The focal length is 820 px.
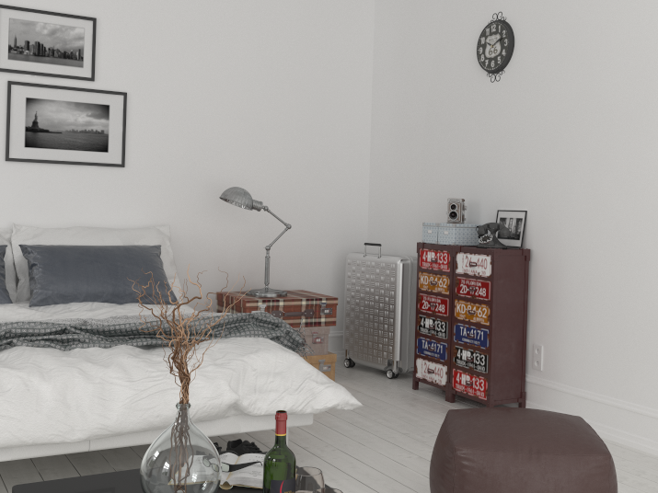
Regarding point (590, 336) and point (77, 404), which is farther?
point (590, 336)

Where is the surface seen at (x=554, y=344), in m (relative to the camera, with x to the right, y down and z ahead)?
(1.25, 0.54, 4.51)

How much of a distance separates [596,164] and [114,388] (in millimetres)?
2669

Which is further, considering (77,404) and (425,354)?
(425,354)

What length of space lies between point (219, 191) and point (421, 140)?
1443 millimetres

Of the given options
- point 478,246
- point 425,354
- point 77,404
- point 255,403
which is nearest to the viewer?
point 77,404

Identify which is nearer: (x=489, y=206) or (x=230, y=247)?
(x=489, y=206)

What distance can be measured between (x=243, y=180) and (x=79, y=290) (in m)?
1.58

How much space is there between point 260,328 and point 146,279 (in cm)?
127

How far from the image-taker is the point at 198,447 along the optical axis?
2.13 metres

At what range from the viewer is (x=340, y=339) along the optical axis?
6.18 meters

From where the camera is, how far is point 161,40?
540 cm

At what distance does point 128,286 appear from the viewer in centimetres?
469

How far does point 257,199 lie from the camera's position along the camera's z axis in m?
5.80

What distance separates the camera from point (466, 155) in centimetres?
520

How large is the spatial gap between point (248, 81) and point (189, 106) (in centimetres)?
48

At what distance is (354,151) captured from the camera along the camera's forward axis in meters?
6.16

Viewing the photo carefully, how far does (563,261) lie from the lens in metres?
4.45

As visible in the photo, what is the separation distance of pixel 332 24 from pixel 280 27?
44 centimetres

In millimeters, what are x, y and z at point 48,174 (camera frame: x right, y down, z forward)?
(-1746, -451, 5109)

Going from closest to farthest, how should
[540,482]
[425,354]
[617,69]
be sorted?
[540,482] → [617,69] → [425,354]

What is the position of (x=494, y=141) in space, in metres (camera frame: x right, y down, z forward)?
(1.01, -0.65, 4.95)

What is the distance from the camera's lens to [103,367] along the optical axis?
311cm
